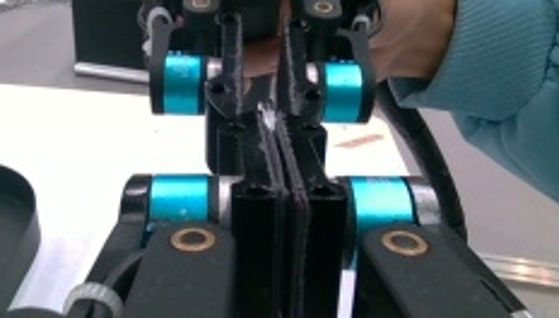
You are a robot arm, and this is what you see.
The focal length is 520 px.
> Please tell me the depth of point (18, 8) as seen from the camera. Round it.
About 268 centimetres
> Let me know the depth of point (379, 198). Round it.
About 9 centimetres
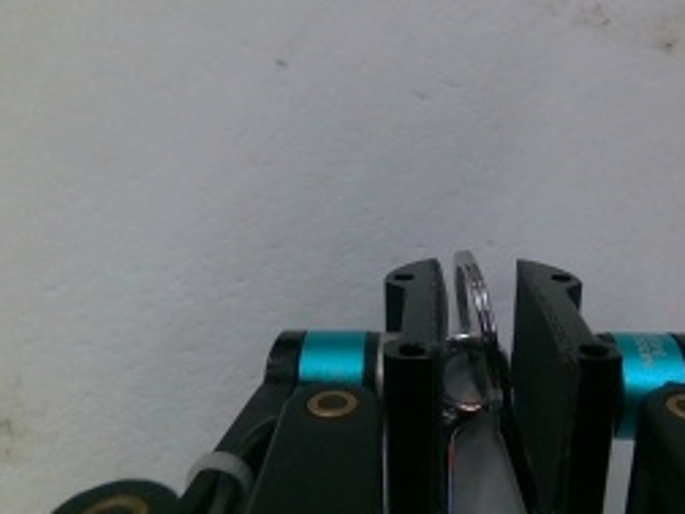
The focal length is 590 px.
> Please tell me the depth of point (414, 63) as seen from the camera. Round it.
About 14 centimetres
> Let me know the depth of point (58, 357). Round it.
About 14 centimetres
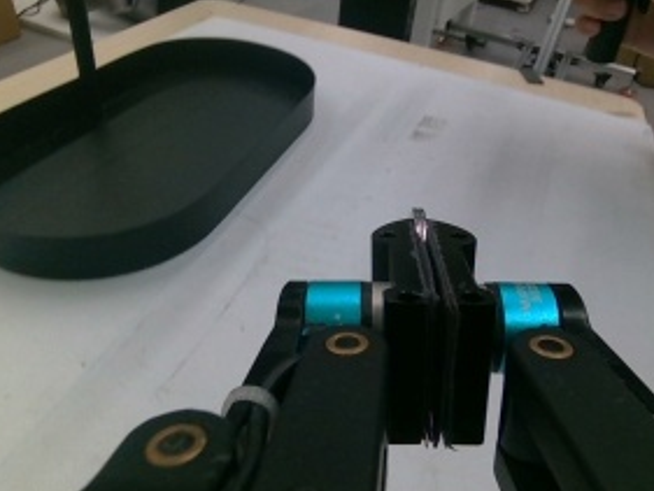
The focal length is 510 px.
> Please tell me the depth of point (215, 366) as seen from the camera. Round it.
About 24 centimetres
> Let me know the depth of point (524, 354). Round it.
About 7 centimetres
